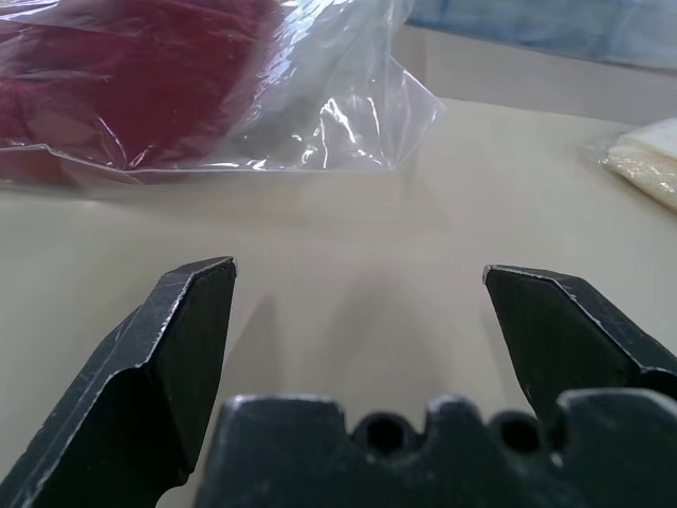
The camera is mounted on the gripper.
| farther from viewpoint pixel (396, 279) vs pixel (334, 377) | pixel (396, 279) |
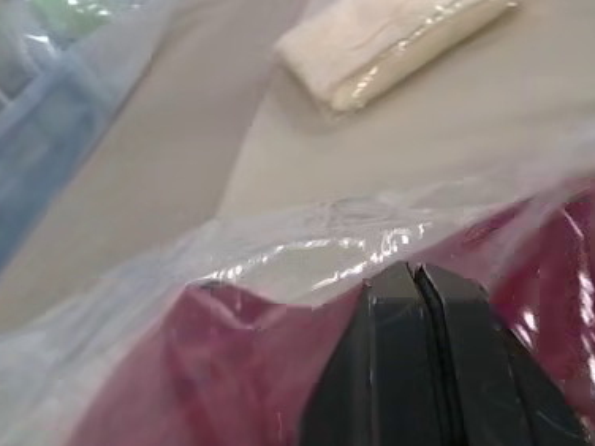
| farther from viewpoint pixel (258, 151) vs pixel (34, 11) | pixel (34, 11) |
